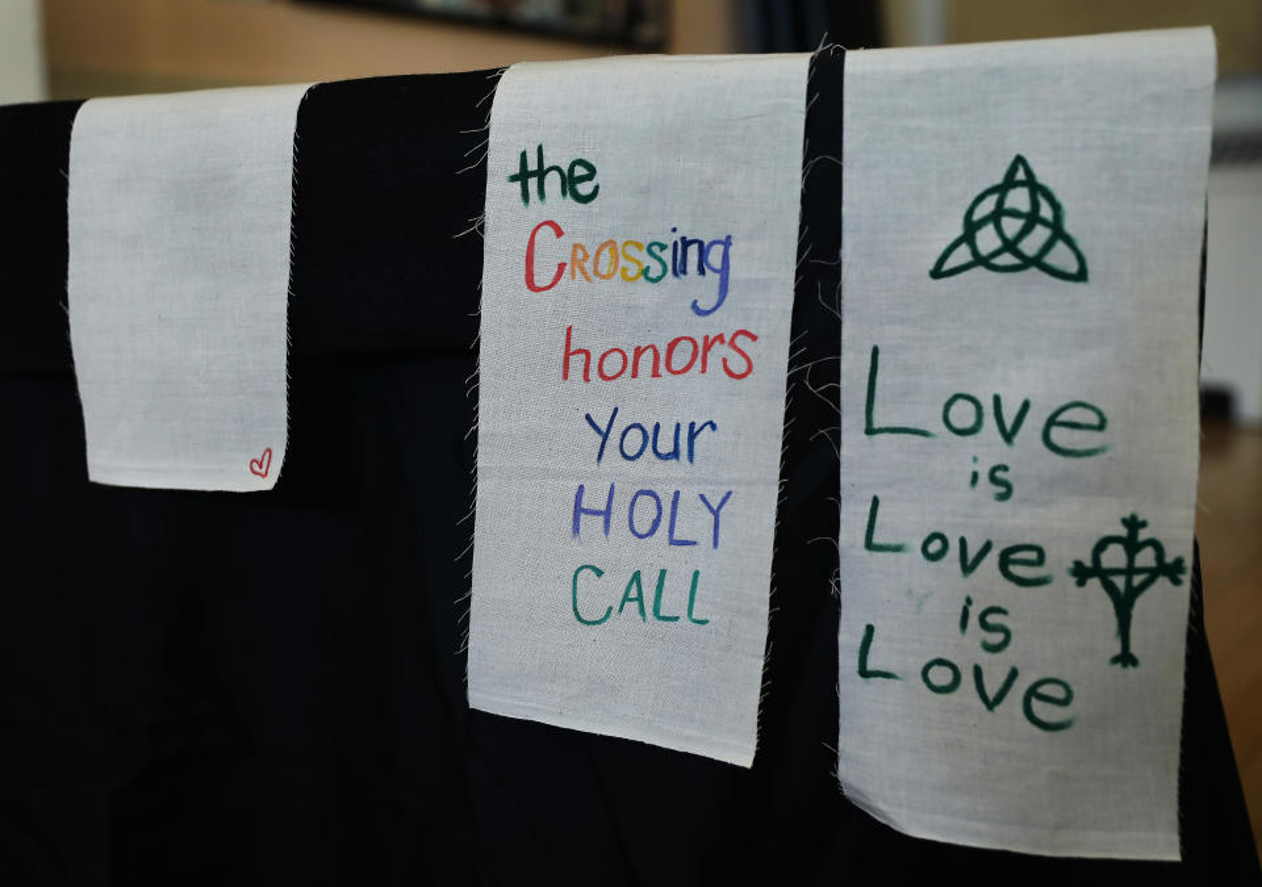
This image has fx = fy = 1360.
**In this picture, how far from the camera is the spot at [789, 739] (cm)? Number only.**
52.6

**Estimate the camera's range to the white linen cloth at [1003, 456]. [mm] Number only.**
474

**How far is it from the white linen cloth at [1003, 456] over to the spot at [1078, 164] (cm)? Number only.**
10.2

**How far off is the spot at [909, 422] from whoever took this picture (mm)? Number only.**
483

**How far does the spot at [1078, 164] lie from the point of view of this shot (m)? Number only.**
0.460

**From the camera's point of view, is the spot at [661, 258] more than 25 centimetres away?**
yep

